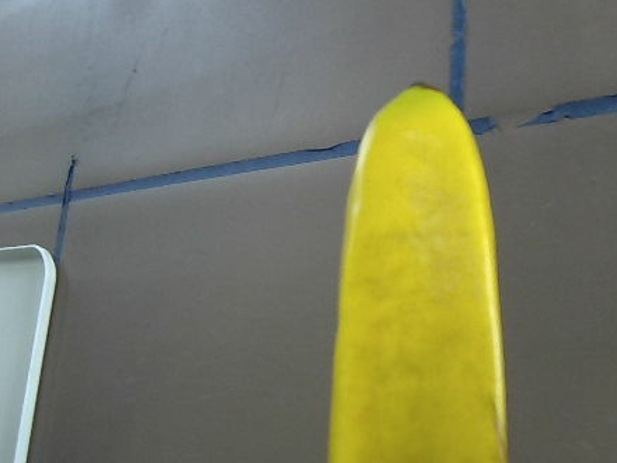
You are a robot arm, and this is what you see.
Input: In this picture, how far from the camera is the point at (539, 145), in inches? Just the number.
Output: 13.7
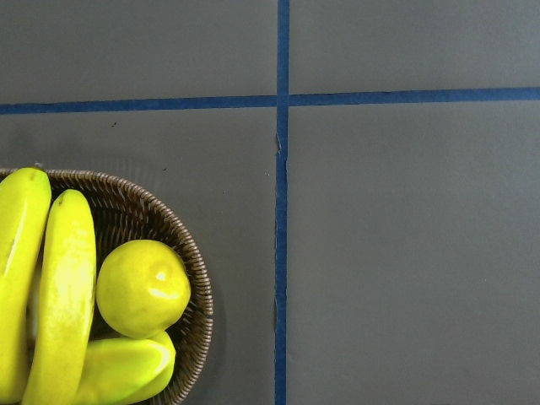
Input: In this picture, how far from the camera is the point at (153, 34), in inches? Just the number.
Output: 14.1
